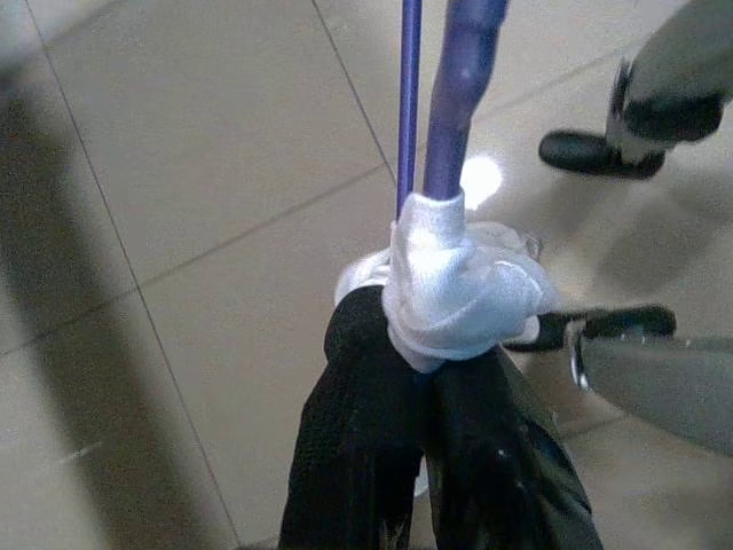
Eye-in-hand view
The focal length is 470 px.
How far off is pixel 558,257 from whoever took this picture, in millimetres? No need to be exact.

758 mm or so.

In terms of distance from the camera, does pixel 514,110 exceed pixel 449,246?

Yep

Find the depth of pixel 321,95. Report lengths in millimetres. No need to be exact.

It's about 845 mm away.

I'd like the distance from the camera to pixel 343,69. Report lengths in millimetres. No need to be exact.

836 mm or so.

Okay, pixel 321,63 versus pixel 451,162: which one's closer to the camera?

Pixel 451,162, I think.

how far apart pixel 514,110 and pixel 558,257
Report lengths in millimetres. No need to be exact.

About 255 mm, straight-line.

